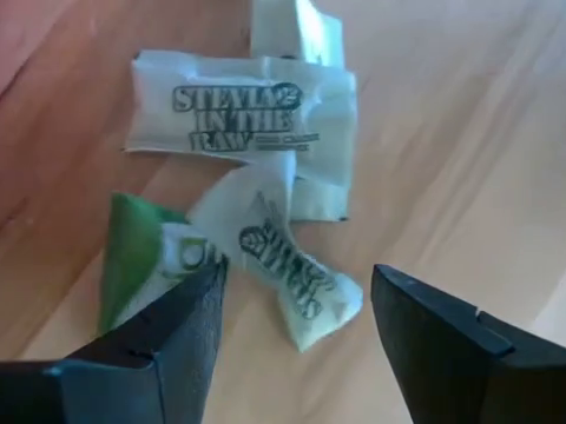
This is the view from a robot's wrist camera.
From the lens, the white sachet at pixel (289, 262) is about 11.0 centimeters away.
The distance between the camera and the point at (403, 21) comes out to 12.8 centimeters.
The distance between the camera and the point at (432, 379) comes out to 7.7 centimeters.
In camera coordinates, the point at (397, 147) has a depth of 12.8 centimeters.
The distance between the camera and the point at (216, 160) comes out to 11.2 centimeters.
In the comparison between the point at (25, 173) and the point at (488, 203), the closer to the camera is the point at (25, 173).
The distance between the lens and the point at (245, 290) is 11.5 centimeters.
Measured in 3D, the distance from the white sachet at pixel (289, 262) to the point at (432, 379) is 4.7 centimeters.
